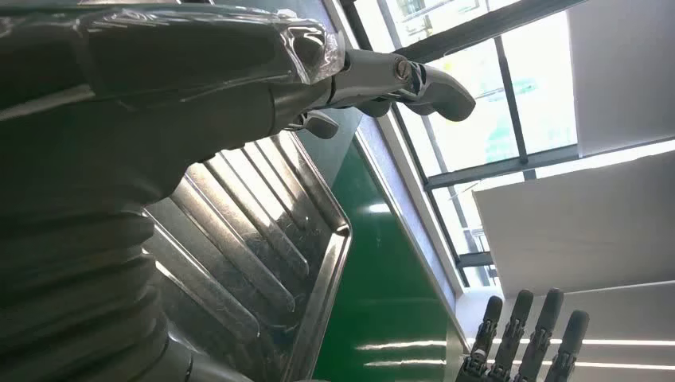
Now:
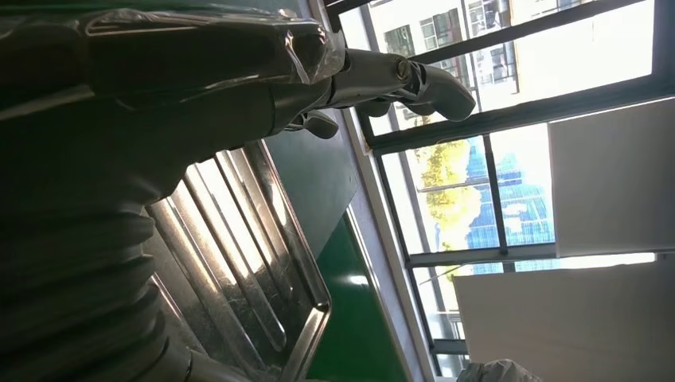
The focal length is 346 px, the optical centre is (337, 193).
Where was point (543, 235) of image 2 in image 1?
[564, 138]
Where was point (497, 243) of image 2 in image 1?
[516, 153]
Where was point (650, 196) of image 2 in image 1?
out of view
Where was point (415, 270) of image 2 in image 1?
[434, 191]
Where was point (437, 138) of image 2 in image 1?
[445, 48]
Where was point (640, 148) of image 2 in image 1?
out of view
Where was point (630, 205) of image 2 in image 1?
[660, 91]
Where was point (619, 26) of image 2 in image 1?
out of view
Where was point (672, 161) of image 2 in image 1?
out of view
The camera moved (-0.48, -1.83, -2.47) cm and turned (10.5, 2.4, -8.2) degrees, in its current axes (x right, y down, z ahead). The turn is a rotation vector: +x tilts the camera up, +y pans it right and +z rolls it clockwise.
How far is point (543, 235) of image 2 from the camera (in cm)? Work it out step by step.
Match in image 1: (564, 138)
Lens distortion: small
With the camera's turn undone = (564, 138) rotated by (-10.5, -2.4, 8.2) degrees = (544, 233)
Parallax in y = 233 - 235 = -2 px, too small to triangulate
Depth by eye ≈ 217.8 cm
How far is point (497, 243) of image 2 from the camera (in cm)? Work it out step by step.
Match in image 1: (516, 153)
Lens distortion: small
With the camera's turn undone = (516, 153) rotated by (-10.5, -2.4, 8.2) degrees = (498, 241)
Parallax in y = 241 - 243 = -2 px, too small to triangulate
Depth by eye ≈ 230.0 cm
